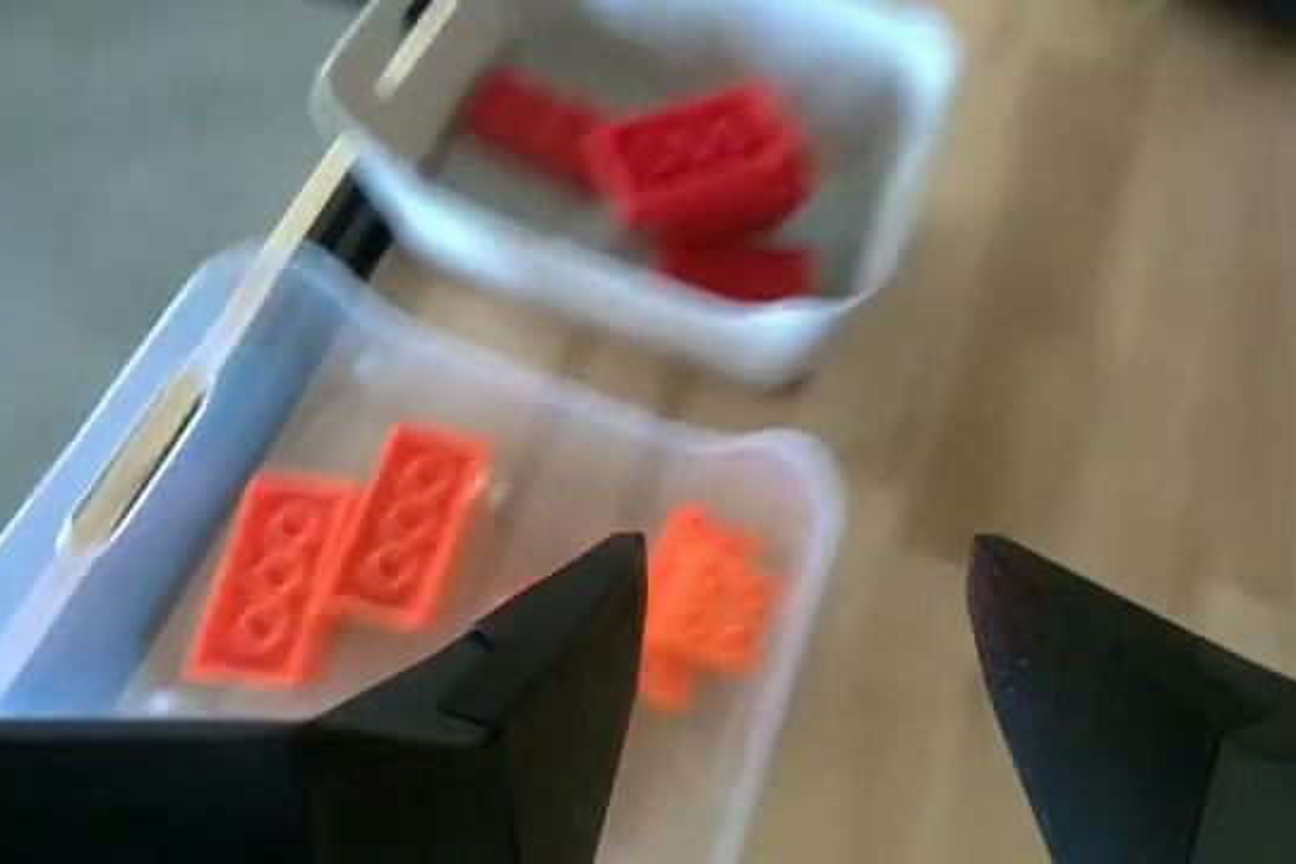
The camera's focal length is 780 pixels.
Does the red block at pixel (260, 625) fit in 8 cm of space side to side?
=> yep
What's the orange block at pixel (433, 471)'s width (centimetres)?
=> 3.3 cm
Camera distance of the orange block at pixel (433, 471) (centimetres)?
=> 26.0 cm
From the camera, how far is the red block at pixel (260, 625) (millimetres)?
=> 238 mm
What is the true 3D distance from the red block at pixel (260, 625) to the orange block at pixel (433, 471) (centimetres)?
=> 6.8 cm
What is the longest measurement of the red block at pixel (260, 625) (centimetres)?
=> 6.5 cm
